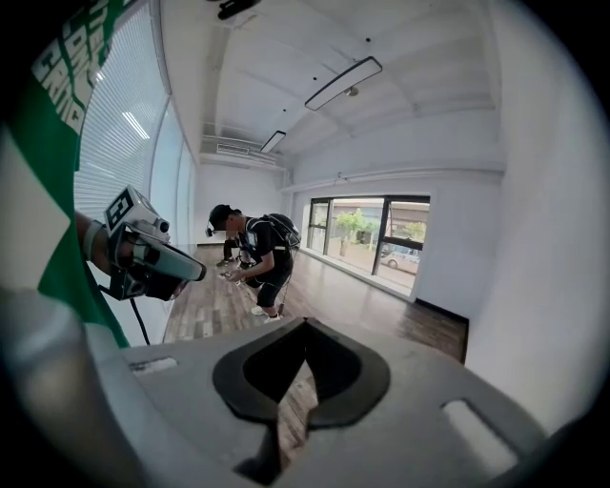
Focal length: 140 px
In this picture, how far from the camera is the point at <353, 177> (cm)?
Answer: Around 255.8 cm.
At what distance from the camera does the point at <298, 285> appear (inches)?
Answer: Around 95.1 in.
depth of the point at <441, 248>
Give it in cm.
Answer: Around 159.1 cm.
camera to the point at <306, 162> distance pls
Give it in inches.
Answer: Around 162.0 in.
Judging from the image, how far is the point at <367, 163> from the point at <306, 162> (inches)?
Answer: Around 89.5 in.
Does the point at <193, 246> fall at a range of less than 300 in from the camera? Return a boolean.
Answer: True
